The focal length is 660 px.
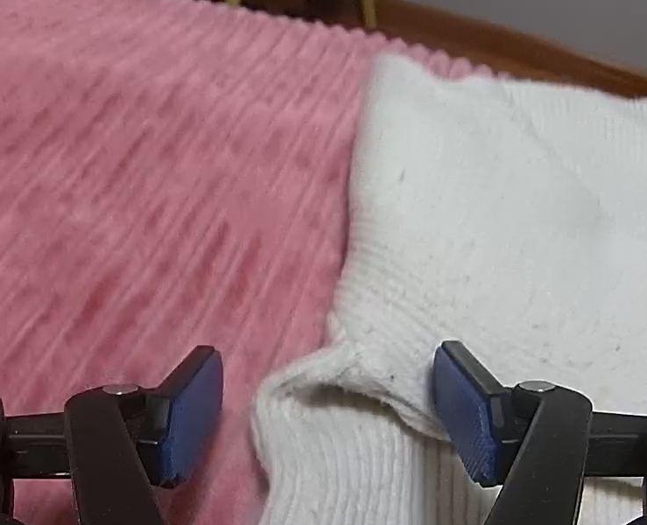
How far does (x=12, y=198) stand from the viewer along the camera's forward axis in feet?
0.724

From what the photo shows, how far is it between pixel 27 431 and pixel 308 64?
10.05 inches

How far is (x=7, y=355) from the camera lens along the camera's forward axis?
6.83 inches

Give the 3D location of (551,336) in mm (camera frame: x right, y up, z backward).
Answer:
(62, -21, -172)

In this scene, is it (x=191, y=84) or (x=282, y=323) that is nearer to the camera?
(x=282, y=323)

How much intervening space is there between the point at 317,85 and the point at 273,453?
19.5cm

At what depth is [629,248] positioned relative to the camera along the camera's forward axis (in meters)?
0.216

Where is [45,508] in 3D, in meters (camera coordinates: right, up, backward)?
(-0.064, -0.059, -0.135)

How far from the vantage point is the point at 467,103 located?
0.247 metres

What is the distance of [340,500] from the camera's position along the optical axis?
0.144 m

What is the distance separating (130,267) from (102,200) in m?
0.036

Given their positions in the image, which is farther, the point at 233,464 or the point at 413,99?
the point at 413,99

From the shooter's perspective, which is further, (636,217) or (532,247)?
(636,217)

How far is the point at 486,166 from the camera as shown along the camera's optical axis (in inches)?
8.36

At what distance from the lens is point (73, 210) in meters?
0.219

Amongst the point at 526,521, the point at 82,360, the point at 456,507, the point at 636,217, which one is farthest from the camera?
the point at 636,217

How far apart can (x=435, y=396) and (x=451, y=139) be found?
103 millimetres

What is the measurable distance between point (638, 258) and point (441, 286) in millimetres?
83

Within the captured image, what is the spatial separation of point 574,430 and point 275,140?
0.194m

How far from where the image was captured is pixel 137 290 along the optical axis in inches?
7.76

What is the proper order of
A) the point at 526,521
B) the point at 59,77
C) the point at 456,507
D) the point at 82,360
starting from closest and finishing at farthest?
the point at 526,521
the point at 456,507
the point at 82,360
the point at 59,77

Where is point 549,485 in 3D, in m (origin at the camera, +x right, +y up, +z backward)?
(0.028, -0.029, -0.077)

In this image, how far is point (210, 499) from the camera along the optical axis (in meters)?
0.150
